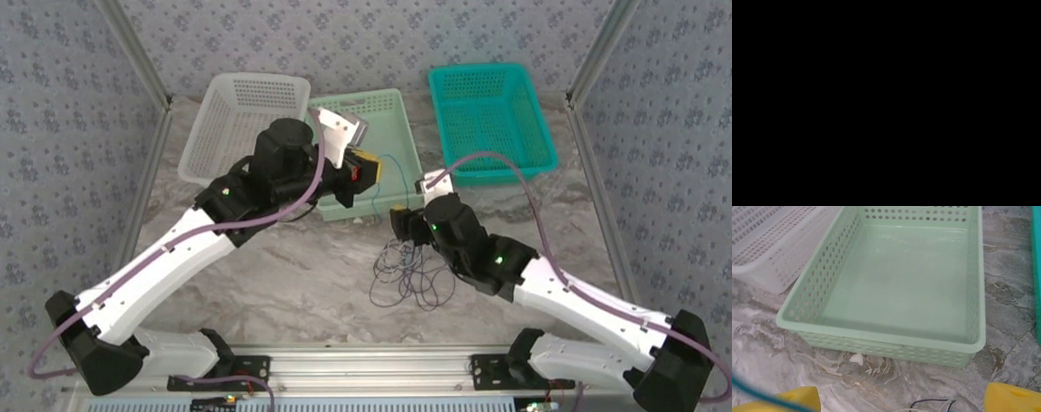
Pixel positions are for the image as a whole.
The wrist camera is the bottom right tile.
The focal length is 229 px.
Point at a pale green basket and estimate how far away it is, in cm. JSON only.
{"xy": [887, 341], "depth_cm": 25.3}
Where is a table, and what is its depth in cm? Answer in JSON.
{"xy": [764, 344], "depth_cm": 36.1}
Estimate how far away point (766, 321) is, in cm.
38.8
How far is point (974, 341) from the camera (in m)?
0.270
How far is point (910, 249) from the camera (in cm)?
45.8
